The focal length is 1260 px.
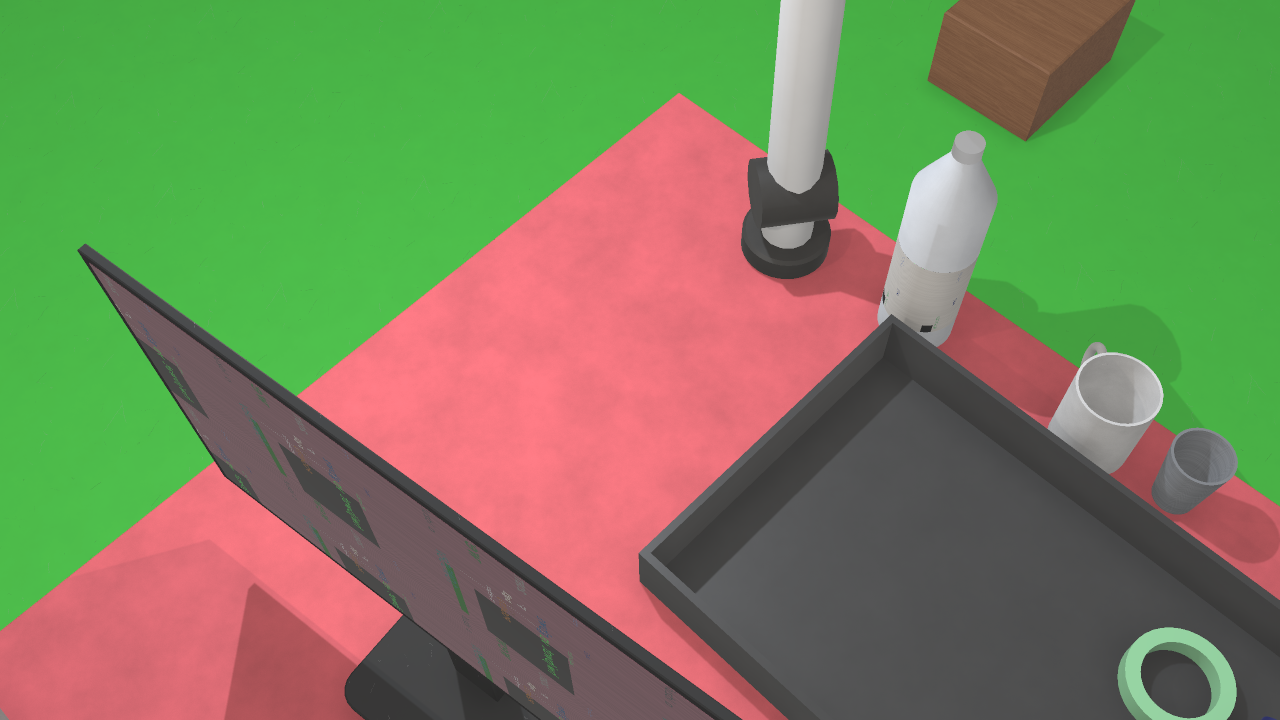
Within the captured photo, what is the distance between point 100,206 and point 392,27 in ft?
2.548

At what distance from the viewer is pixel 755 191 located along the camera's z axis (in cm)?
145.0

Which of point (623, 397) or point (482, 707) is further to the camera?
point (623, 397)

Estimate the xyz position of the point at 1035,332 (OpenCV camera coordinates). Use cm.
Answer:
(78.1, -5.4, 249.8)

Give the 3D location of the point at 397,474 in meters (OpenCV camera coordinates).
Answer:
(-0.160, 0.075, 0.832)

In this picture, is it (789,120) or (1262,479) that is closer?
(789,120)

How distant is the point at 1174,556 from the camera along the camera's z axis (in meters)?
1.292

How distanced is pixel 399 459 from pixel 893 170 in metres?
1.632

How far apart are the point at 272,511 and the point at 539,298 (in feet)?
1.436

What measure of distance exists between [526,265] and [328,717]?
22.69 inches

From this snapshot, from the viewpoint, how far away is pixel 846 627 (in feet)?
4.238

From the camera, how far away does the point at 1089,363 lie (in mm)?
1331

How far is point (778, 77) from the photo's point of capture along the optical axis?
1306mm

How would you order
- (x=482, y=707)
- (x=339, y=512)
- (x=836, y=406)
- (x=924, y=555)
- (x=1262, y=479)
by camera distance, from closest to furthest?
(x=339, y=512)
(x=482, y=707)
(x=924, y=555)
(x=836, y=406)
(x=1262, y=479)

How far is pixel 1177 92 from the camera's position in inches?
111.37

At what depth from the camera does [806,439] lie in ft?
4.614

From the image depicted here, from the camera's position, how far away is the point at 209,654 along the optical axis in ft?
4.225
